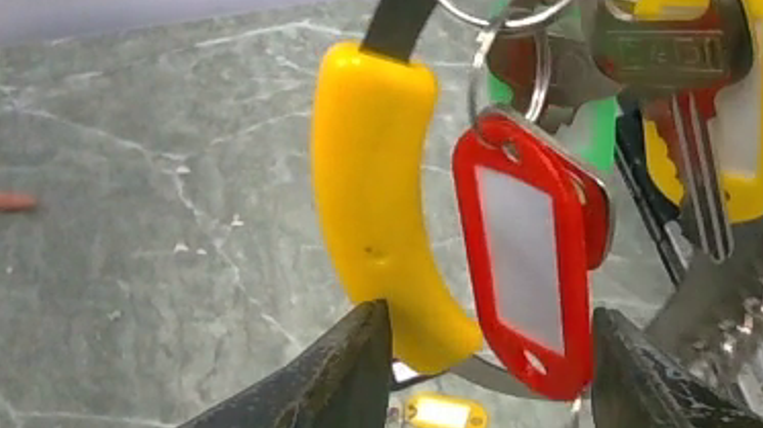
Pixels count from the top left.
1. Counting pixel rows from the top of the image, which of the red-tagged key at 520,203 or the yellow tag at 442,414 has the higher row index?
The yellow tag
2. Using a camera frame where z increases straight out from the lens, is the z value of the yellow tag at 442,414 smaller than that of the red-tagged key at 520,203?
No
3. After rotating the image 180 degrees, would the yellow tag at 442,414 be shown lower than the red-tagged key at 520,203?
No
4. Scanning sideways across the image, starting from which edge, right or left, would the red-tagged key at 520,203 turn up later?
Left
